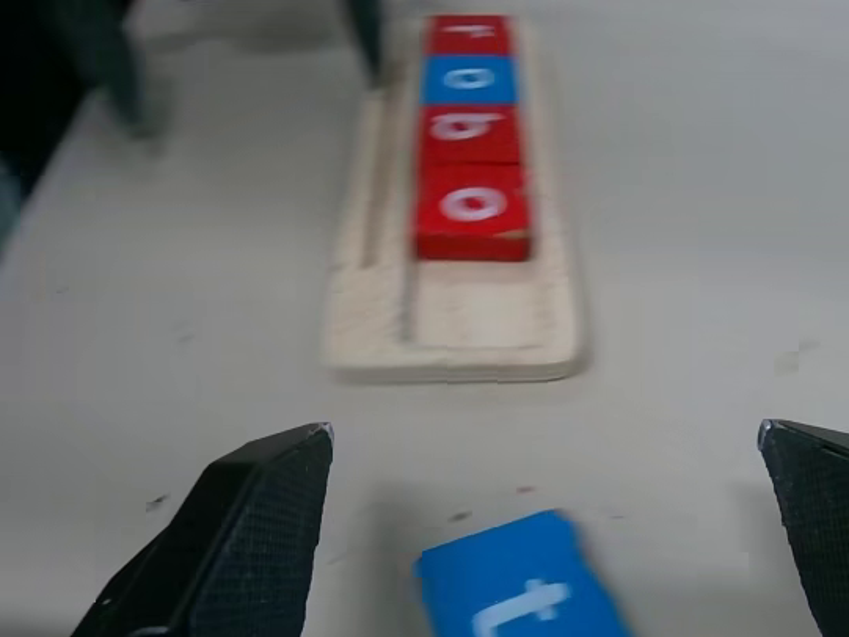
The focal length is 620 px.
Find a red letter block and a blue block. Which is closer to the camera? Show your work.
Red letter block: at (471, 204), depth ≈ 16.4 cm
Blue block: at (531, 634), depth ≈ 10.4 cm
Compare the depths: 10.4 < 16.4
Closer: blue block
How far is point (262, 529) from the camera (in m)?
0.072
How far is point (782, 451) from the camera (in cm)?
9.5
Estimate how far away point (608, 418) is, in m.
0.137
